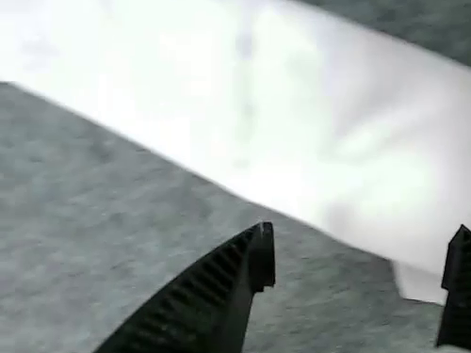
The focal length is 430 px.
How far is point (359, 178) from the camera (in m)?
0.20
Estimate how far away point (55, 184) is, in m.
0.21
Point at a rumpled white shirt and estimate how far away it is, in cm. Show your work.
Pixel: (310, 125)
Opposite edges: (279, 211), (377, 32)
Size in the image = √((377 − 279)² + (211 − 32)²) = 204 px
True size ≈ 9.2 cm
Distance = focal length × true size / size in the image = 430 × 9.2 / 204 = 19.4 cm
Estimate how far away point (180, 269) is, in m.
0.23
